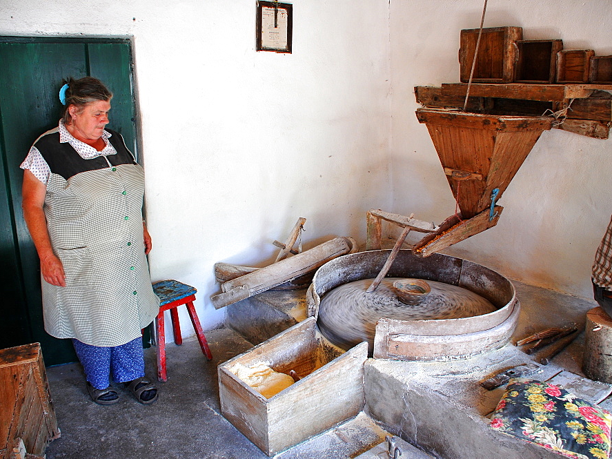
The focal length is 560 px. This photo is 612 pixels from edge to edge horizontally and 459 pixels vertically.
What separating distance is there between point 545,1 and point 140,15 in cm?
242

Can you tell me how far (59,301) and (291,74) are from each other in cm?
216

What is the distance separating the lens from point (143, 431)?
9.63ft

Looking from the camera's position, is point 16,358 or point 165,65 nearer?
point 16,358

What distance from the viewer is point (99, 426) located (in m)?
2.97

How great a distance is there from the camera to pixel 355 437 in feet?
9.43

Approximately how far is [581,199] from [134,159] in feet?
8.95

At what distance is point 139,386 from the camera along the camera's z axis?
3.22 meters

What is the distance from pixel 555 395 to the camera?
2488mm

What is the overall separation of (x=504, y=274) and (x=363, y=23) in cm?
216

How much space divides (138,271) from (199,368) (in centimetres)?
83

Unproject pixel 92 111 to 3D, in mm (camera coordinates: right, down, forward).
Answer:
(-1080, -596, 2808)

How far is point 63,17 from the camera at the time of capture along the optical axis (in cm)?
304

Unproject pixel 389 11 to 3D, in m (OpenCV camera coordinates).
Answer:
(0.65, -1.71, 4.36)

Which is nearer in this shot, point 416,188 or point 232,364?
point 232,364

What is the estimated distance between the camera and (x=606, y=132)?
3185 mm

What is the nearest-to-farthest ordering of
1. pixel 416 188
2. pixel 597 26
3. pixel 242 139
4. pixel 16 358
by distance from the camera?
1. pixel 16 358
2. pixel 597 26
3. pixel 242 139
4. pixel 416 188

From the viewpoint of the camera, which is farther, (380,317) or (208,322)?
(208,322)

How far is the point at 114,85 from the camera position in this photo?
3265 millimetres

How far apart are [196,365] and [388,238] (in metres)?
2.05

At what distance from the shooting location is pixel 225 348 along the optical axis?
3.77 m

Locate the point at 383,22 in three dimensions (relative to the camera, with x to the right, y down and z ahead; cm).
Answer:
(61, -163, 437)

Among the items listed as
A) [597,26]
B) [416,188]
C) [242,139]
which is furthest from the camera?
[416,188]
